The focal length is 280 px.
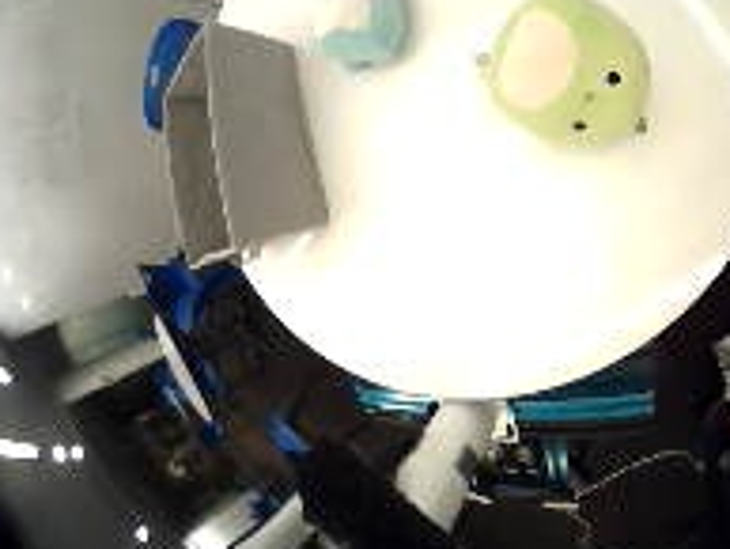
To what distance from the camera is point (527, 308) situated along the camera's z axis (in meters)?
0.295

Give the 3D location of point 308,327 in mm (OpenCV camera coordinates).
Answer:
(-117, 108, 592)

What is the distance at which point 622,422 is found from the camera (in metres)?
0.311

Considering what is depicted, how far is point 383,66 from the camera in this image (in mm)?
310

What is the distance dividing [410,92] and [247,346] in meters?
2.907

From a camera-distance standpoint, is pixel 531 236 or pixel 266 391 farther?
pixel 266 391

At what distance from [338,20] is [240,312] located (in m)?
2.743

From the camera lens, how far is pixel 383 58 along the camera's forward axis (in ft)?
0.929

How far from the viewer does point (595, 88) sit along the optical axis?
12.2 cm

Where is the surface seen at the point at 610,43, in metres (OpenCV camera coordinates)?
(0.149, -0.147, 0.097)

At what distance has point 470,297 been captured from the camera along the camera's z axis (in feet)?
1.114

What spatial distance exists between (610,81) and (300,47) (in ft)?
1.515

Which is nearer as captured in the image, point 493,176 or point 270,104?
point 493,176

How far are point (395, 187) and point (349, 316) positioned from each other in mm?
239

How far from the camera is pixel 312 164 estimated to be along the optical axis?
42.7 centimetres

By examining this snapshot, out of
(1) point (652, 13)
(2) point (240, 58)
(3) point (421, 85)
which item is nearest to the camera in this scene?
(1) point (652, 13)

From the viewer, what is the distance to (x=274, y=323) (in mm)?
2391

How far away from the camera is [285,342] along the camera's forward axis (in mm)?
2373

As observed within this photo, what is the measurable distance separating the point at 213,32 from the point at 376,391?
710 mm

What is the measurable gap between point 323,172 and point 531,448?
80.5cm

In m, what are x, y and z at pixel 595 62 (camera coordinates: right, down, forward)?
(0.142, -0.136, 0.110)

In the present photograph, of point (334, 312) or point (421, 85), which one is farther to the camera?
point (334, 312)

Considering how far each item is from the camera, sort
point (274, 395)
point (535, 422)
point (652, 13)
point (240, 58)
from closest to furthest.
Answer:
point (652, 13) < point (240, 58) < point (535, 422) < point (274, 395)
